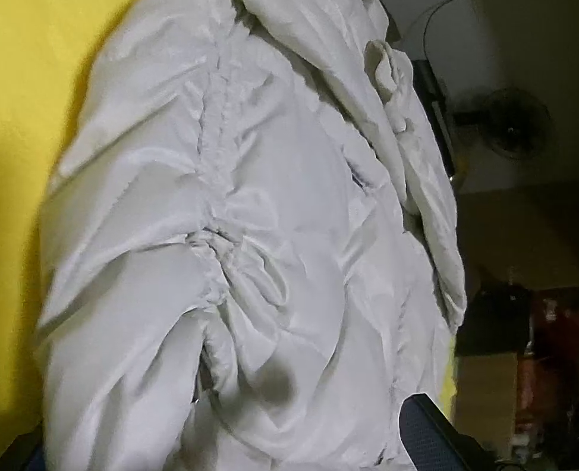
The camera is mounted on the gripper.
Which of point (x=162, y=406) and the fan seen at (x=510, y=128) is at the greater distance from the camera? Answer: The fan seen at (x=510, y=128).
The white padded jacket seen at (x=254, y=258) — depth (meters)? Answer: Around 0.146m.
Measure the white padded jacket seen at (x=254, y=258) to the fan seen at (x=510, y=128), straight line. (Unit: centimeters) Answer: Around 214.7cm.
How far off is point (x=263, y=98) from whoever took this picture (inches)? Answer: Around 6.8in.
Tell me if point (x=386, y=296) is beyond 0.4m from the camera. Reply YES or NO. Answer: NO.
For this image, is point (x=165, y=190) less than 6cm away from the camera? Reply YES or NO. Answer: NO.
